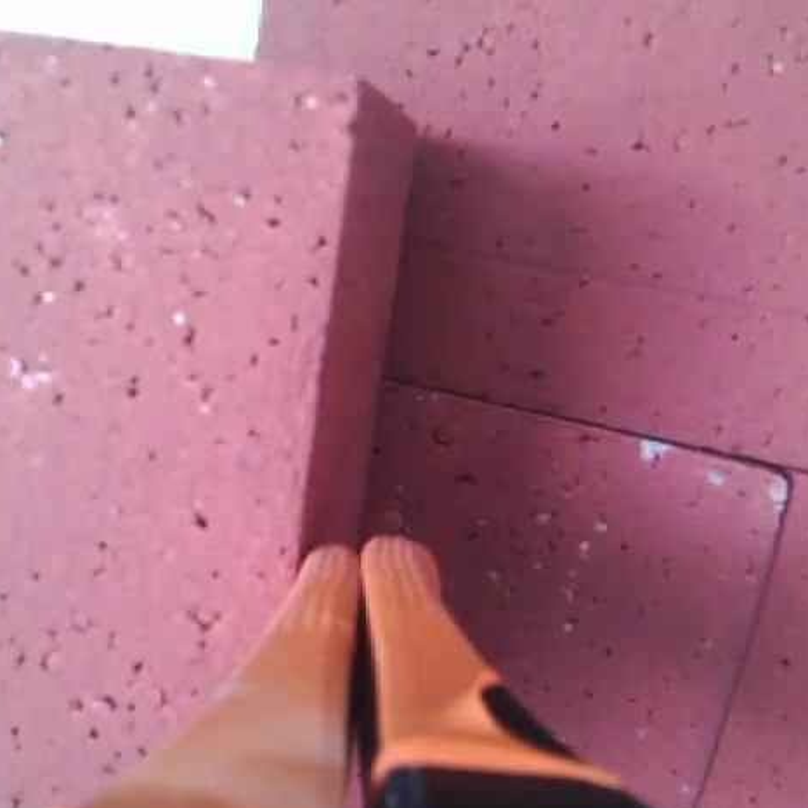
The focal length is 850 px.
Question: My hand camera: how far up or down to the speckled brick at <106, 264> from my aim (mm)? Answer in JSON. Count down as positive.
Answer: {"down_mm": -45}

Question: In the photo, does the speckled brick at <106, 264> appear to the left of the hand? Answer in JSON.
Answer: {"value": true}

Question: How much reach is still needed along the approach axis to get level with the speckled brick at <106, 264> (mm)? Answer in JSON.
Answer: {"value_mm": 17}

